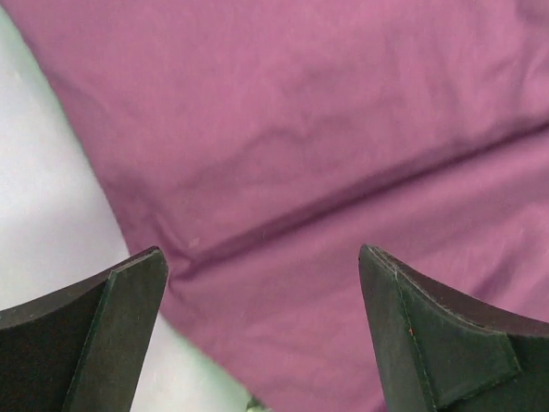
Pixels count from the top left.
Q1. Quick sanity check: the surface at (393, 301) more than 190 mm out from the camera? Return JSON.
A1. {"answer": false}

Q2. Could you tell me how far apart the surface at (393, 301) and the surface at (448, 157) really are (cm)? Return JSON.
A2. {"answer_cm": 18.1}

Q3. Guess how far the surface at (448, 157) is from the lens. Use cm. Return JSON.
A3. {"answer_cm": 25.3}

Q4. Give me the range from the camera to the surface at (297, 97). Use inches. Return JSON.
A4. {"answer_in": 9.9}

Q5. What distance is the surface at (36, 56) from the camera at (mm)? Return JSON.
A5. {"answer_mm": 266}

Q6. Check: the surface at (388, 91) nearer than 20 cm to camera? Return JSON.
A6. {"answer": false}

